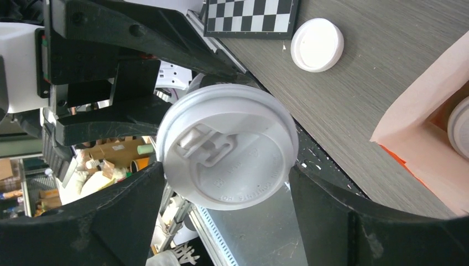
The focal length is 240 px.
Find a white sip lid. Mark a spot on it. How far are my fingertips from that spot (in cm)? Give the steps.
Where the fingertips would meet: at (226, 165), depth ≈ 14.9 cm
White sip lid: at (227, 138), depth ≈ 13.1 cm
Forward = object depth − fingertip depth = 13.1 − 14.9 = -1.8 cm
Right of the fingertips ≈ 0.1 cm
Down from the fingertips ≈ -1.7 cm
Straight-line distance = √(forward² + right² + down²) = √((-1.8)² + 0.1² + (-1.7)²) = 2.5 cm
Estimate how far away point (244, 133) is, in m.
0.131
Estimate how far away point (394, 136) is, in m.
0.185
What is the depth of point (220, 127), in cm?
12.3
